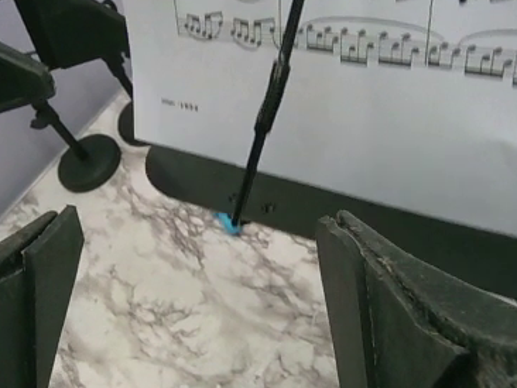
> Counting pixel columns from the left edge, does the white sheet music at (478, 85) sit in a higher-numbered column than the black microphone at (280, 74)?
yes
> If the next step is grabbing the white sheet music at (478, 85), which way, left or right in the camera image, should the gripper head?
right
